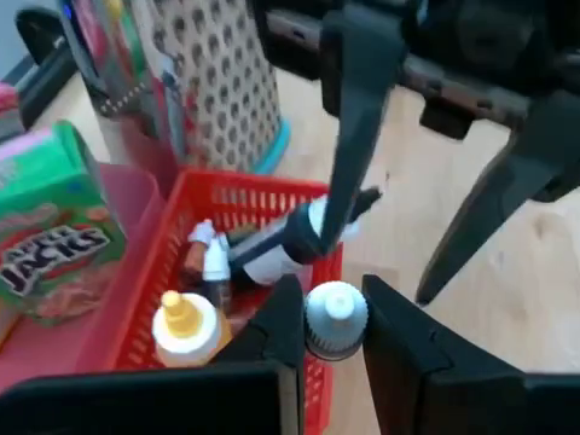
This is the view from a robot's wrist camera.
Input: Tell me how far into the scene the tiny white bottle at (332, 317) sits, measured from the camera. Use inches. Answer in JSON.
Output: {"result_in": 3.3}
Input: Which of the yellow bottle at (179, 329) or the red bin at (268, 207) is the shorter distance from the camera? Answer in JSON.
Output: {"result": "yellow bottle"}
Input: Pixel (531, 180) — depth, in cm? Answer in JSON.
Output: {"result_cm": 12.0}
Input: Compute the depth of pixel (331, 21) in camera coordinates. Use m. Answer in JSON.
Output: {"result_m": 0.132}
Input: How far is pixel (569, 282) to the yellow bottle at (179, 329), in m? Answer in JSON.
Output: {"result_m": 0.286}
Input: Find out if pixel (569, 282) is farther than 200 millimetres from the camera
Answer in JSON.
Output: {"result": true}
